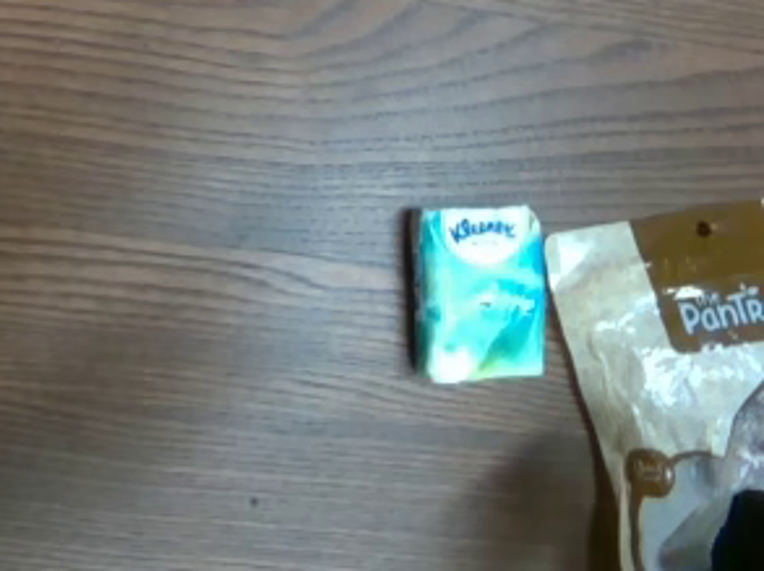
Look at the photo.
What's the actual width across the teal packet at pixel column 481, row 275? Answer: My estimate is 2.2 inches.
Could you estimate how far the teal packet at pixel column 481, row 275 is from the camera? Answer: Close to 14.0 inches.
